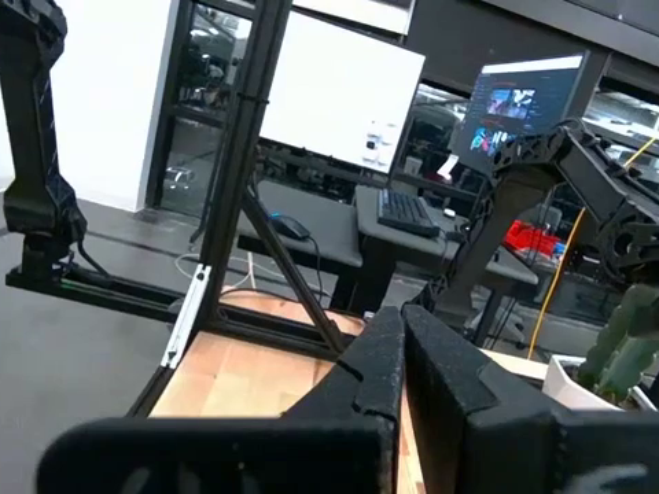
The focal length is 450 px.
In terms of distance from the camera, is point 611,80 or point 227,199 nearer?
point 227,199

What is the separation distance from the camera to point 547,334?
365.6cm

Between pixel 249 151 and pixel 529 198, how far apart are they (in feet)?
1.270

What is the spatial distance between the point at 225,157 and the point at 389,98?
2.929m

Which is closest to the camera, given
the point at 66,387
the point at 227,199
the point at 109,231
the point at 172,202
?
the point at 227,199

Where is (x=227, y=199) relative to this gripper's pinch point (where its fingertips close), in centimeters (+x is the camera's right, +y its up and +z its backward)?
(-16.6, 8.8, -55.5)

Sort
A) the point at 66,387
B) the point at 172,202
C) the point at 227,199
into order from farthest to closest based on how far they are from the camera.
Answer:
1. the point at 172,202
2. the point at 66,387
3. the point at 227,199

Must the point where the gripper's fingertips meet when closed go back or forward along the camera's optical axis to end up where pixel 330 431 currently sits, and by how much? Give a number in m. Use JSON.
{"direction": "back", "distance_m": 0.073}

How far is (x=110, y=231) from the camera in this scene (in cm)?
333.8

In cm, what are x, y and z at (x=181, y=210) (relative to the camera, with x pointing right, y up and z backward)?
(-129.7, 32.3, -406.1)

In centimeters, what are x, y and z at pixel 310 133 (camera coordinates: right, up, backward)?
(-13.7, 86.5, -344.3)

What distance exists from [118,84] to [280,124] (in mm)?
1266

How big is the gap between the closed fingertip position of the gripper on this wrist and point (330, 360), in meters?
0.656

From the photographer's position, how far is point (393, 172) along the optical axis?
356.6cm

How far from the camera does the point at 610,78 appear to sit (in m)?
3.488

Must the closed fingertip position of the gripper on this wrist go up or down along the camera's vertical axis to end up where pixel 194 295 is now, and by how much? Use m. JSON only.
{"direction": "down", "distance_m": 0.053}

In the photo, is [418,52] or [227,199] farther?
[418,52]

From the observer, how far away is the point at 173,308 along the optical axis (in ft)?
2.353

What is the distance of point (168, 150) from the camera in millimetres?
3910

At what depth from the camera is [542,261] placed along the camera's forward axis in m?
2.563

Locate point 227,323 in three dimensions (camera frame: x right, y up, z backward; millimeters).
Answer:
(-163, -122, -733)

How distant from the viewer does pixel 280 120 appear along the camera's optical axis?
3.433 meters

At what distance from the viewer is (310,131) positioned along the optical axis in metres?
3.437

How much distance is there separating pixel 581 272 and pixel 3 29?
255.5cm

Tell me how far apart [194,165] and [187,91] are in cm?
60.6

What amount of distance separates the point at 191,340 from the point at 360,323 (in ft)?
1.116

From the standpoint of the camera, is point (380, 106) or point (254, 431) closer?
point (254, 431)
